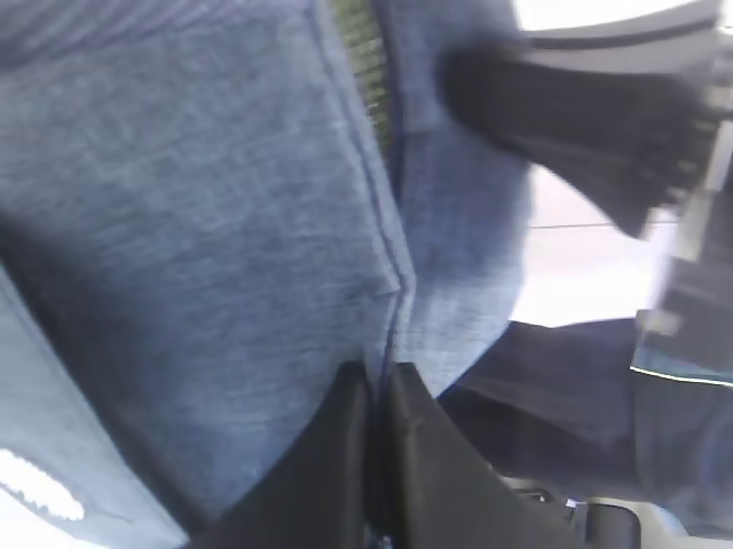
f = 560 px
quick q: point (352,325) under 11 in from the cam? Format: JSON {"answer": true}
farther from camera: point (490,484) than point (349,307)? Format: JSON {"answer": false}
How far does the camera sit from point (347,526) in inches? Format: JSON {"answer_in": 2.6}
Distance between point (490,484) and point (352,325) please
Measure in inches. Format: JSON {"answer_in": 2.0}
So how far away from us is point (274,376) in this picture in inches? Format: JSON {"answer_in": 4.9}
